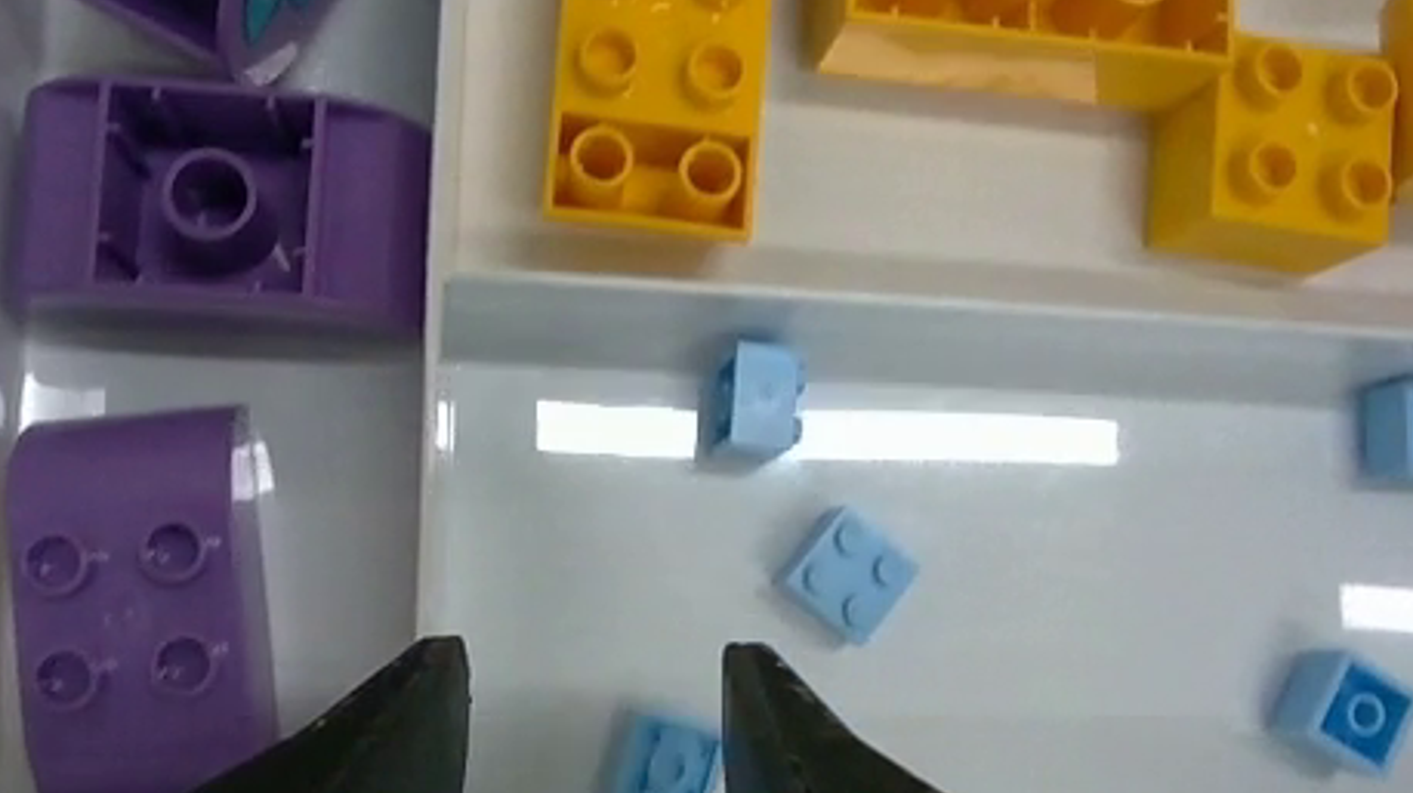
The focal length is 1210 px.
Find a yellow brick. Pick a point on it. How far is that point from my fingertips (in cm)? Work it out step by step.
Where the fingertips would meet: pixel (606, 667), depth: about 14.9 cm
Yellow brick: pixel (1269, 177), depth: about 19.1 cm
Ahead = object depth - fingertip depth = 19.1 - 14.9 = 4.2 cm
Right of the fingertips: about 10.4 cm
Down from the fingertips: about -7.3 cm
Straight-line distance = sqrt(ahead^2 + right^2 + down^2) = sqrt(4.2^2 + 10.4^2 + (-7.3)^2) = 13.4 cm
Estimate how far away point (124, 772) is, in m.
0.17
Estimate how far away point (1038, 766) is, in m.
0.20
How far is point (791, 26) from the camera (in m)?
0.20
